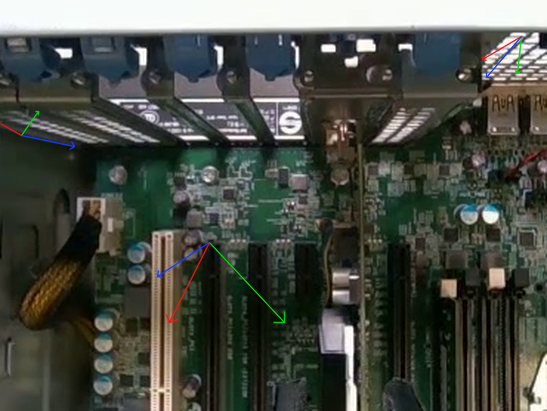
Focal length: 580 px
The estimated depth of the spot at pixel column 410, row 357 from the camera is 9.8 in.
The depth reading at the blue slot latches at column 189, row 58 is 5.6 in.
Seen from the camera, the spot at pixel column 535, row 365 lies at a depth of 10.0 in.
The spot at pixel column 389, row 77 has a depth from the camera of 5.9 in.
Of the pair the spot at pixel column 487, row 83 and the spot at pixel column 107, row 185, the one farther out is the spot at pixel column 107, row 185.
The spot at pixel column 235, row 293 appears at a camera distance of 10.4 in.
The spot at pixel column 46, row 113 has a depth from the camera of 6.8 in.
